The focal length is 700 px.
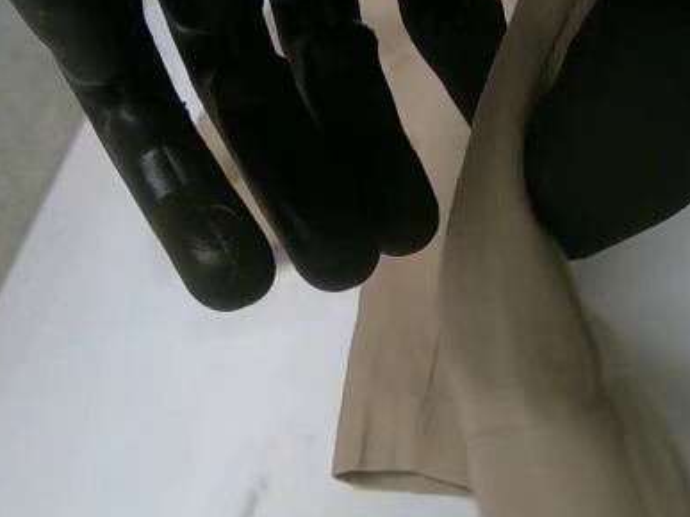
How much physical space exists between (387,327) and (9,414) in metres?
0.482

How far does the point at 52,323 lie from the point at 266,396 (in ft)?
1.194

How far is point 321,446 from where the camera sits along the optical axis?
0.351m

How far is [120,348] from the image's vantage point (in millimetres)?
559

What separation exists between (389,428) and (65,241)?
1.747 ft

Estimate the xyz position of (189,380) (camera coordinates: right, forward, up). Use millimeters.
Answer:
(-101, 466, -80)

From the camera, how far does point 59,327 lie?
665 millimetres

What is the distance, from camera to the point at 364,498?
1.039ft

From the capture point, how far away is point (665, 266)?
249 mm

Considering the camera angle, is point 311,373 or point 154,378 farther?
point 154,378

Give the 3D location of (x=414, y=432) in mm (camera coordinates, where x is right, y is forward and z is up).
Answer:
(31, 305, -77)

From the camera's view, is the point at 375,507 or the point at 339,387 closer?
the point at 375,507

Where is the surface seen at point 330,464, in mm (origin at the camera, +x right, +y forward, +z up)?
(-7, 342, -102)

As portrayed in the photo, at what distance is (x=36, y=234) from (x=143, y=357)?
1.190 feet

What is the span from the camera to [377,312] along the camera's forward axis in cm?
35.4

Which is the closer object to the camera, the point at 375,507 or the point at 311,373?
the point at 375,507

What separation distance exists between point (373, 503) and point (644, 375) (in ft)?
0.453

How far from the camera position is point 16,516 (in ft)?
1.913

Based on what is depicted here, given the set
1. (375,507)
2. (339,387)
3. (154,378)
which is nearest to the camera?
(375,507)

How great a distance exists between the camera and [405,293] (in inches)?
13.55

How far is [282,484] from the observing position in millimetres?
361

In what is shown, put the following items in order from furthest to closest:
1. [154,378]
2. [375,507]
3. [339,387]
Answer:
1. [154,378]
2. [339,387]
3. [375,507]

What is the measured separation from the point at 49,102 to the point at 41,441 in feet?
1.317
